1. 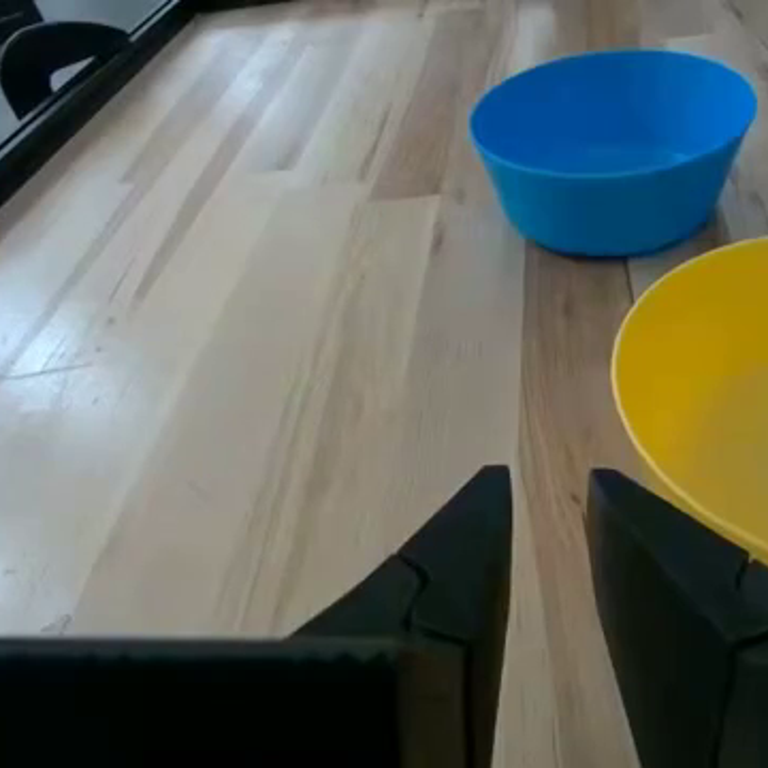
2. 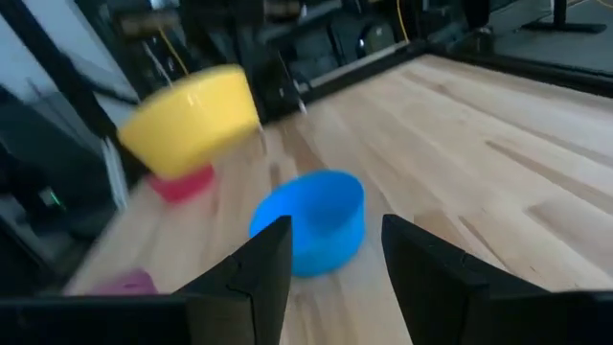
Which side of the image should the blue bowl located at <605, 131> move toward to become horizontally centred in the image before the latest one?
left
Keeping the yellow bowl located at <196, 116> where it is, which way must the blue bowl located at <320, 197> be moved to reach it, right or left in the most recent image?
left
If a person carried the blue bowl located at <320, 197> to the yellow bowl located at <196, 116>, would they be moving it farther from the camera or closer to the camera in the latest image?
closer
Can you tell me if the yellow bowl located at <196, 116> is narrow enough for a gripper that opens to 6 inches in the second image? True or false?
true
